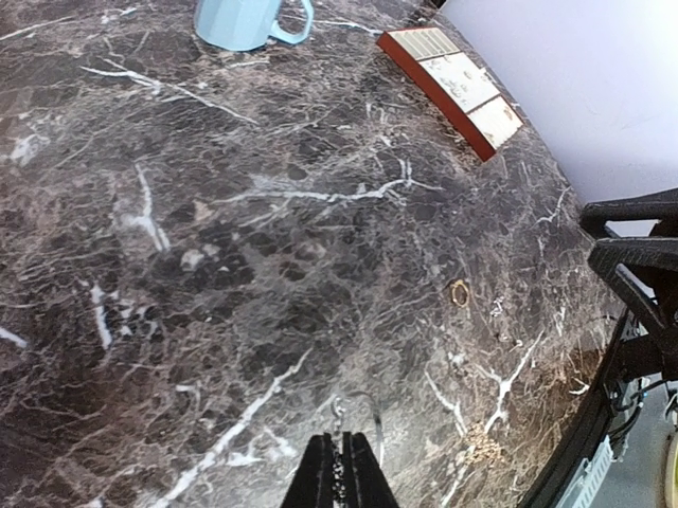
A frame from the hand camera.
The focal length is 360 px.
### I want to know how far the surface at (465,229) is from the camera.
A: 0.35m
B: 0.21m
A: 0.35m

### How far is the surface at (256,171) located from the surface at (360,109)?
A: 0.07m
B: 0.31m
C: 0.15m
C: 0.15m

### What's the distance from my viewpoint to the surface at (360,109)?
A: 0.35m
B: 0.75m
A: 0.35m

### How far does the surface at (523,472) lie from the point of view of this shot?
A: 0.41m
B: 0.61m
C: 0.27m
C: 0.27m

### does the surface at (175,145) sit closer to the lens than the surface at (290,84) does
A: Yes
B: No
A: Yes

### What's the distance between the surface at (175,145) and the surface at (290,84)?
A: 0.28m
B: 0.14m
B: 0.14m

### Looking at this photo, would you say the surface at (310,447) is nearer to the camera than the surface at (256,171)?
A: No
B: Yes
B: Yes

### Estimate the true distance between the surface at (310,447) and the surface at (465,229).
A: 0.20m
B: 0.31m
B: 0.31m

